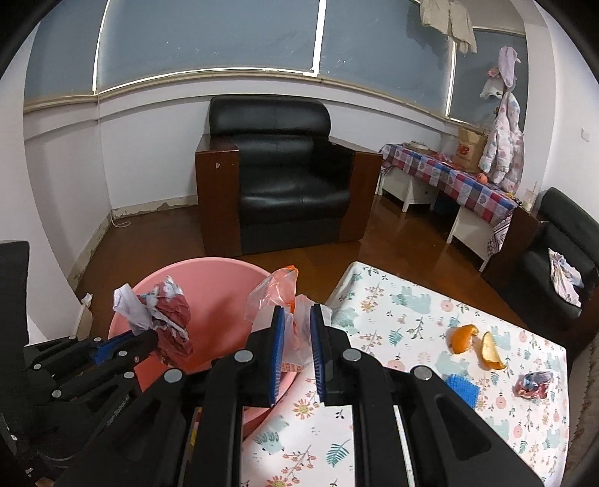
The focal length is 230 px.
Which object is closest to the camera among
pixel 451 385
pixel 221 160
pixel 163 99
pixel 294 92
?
pixel 451 385

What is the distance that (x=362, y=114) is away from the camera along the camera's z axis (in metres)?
1.586

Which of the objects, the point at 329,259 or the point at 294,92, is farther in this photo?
the point at 294,92

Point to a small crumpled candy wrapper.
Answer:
[533,383]

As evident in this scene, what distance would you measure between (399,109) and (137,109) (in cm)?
207.3

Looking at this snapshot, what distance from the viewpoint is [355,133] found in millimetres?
1680

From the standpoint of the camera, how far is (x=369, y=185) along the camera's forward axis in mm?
1121

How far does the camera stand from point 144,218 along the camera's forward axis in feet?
4.580

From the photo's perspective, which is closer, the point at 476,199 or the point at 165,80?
the point at 165,80

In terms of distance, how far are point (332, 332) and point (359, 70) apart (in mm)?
1974

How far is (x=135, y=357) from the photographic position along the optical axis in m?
0.121

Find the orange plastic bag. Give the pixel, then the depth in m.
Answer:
(275,292), 0.157 m

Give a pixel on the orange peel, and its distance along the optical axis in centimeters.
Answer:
[464, 339], 23.3 centimeters

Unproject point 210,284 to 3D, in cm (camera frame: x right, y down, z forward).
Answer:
(-12.4, 4.2, 30.8)

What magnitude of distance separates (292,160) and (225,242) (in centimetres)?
67.5

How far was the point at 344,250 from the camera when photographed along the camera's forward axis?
4.173 ft

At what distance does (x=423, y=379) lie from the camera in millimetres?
62

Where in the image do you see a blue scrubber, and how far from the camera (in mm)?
(462,389), 185 mm

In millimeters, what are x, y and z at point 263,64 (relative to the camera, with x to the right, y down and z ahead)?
(-230, -1268, 1144)

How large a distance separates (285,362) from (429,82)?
2.583m

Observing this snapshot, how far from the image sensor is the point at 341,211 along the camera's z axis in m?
1.139
